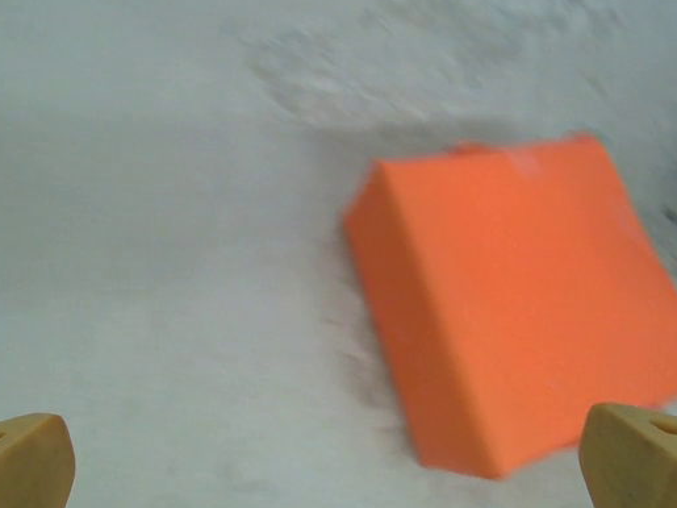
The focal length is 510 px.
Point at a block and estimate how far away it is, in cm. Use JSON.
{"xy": [525, 300], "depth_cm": 24.4}
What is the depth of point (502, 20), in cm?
44.4
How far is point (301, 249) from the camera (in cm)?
30.2
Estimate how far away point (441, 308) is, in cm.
23.4
